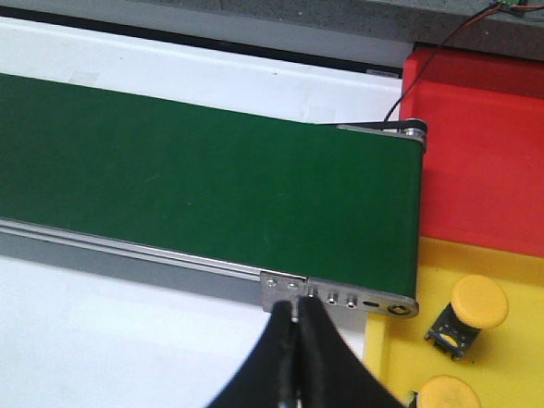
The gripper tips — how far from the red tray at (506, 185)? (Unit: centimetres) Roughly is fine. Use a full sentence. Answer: The distance from the fingertips to the red tray at (506, 185) is 41 centimetres.
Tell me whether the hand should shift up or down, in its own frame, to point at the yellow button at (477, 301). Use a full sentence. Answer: In the end effector's frame, the vertical direction toward the yellow button at (477, 301) is down.
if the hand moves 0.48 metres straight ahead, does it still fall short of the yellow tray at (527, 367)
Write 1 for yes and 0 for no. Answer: 0
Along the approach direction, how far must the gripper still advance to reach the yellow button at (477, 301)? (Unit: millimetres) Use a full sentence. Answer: The axial distance from the jaws to the yellow button at (477, 301) is 170 millimetres.
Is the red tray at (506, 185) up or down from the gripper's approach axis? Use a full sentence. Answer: In the gripper's frame, the vertical direction toward the red tray at (506, 185) is down.
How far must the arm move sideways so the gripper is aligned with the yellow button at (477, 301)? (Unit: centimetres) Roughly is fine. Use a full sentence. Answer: For the fingers to line up with the yellow button at (477, 301), the hand should shift 12 centimetres to the right.
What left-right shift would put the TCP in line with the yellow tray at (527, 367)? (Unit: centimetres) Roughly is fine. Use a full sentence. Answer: The lateral shift required before the jaws line up with the yellow tray at (527, 367) is 18 centimetres to the right.
